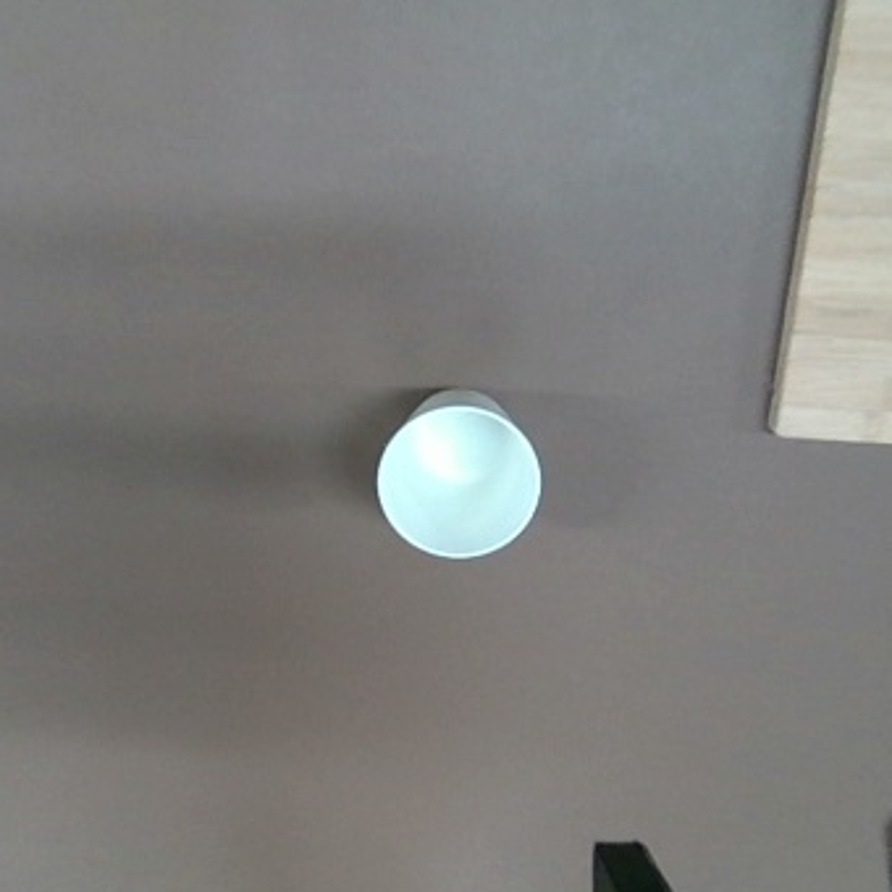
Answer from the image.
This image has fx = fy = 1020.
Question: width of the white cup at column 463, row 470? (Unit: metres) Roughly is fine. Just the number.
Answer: 0.08

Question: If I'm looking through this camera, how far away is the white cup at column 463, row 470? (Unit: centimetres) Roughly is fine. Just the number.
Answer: 52

